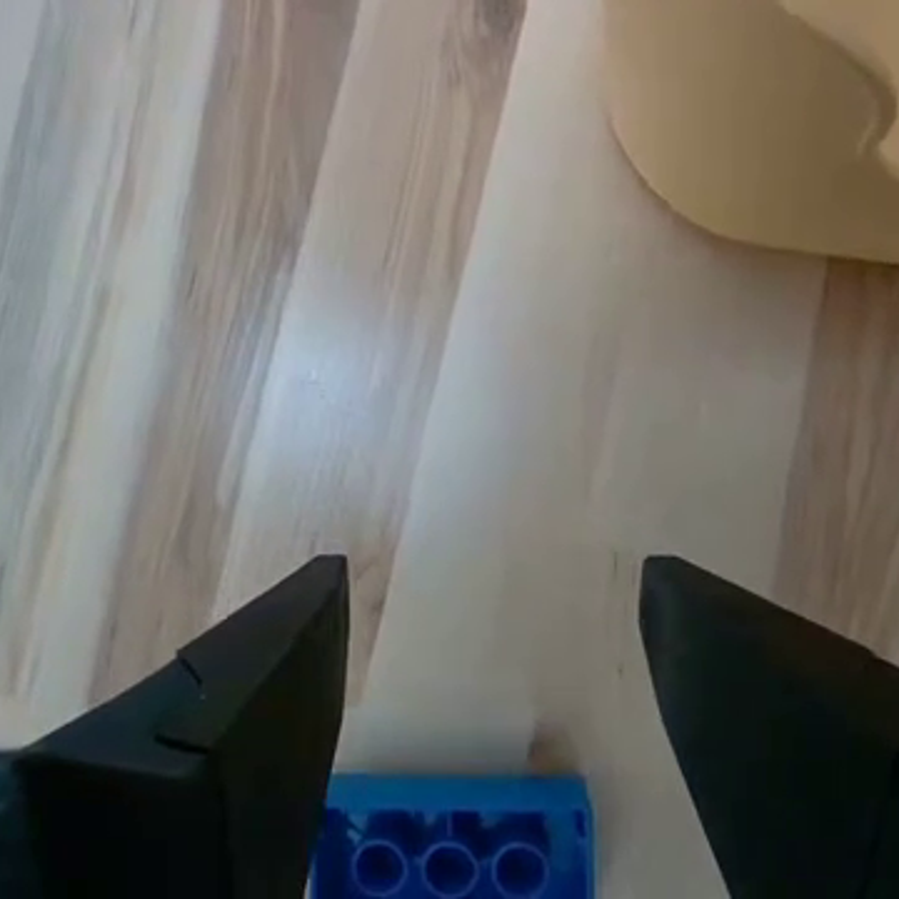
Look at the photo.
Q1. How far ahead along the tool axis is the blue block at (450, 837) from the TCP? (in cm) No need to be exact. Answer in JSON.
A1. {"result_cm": 5}

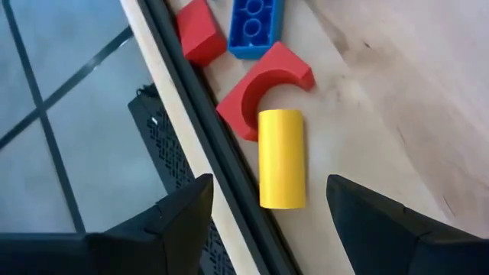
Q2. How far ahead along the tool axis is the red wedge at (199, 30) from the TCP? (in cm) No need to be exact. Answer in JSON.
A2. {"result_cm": 10}

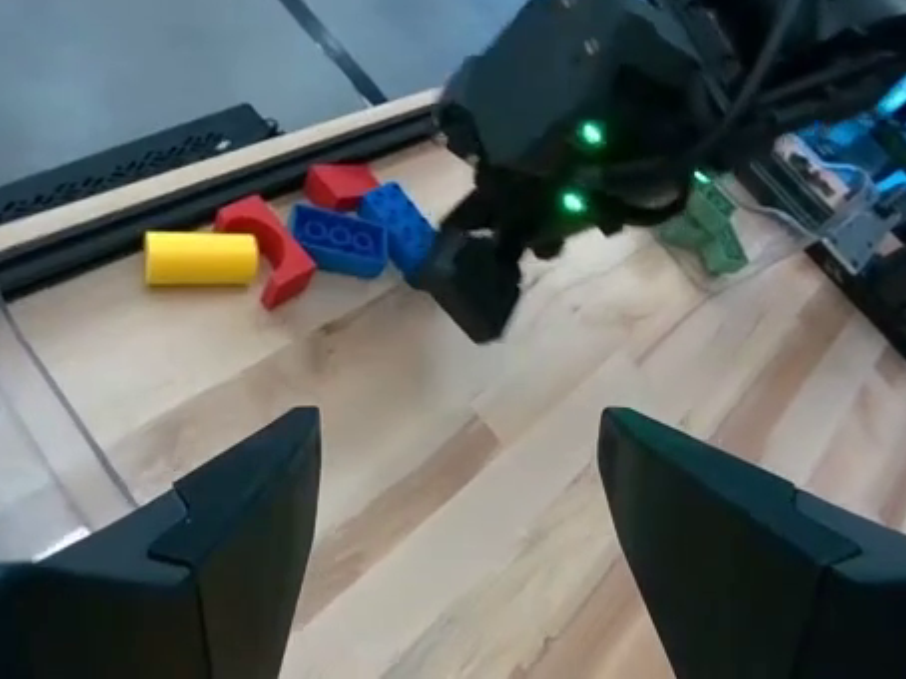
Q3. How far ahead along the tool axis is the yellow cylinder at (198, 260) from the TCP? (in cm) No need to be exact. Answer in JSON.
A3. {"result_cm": 26}

